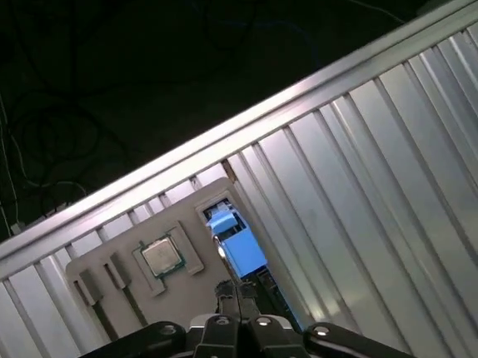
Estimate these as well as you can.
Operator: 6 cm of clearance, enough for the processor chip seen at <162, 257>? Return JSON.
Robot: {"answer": true}
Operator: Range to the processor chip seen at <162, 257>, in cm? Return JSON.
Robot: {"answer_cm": 34.9}
